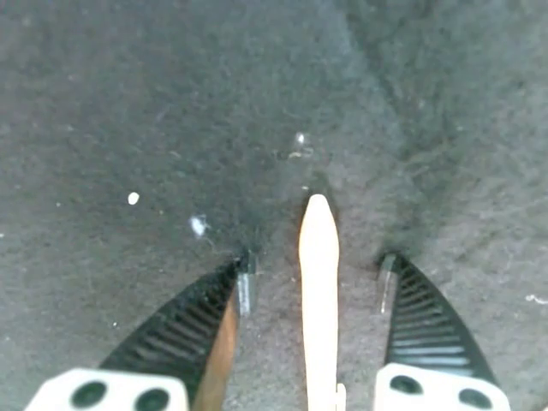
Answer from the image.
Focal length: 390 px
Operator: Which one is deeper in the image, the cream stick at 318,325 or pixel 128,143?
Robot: The cream stick at 318,325
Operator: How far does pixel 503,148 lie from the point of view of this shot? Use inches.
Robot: 4.4 inches
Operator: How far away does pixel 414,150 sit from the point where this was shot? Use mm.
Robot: 114 millimetres
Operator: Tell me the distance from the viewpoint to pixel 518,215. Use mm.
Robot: 123 millimetres
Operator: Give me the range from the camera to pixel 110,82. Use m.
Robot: 0.109 metres
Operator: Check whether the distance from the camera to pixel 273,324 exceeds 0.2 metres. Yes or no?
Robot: No
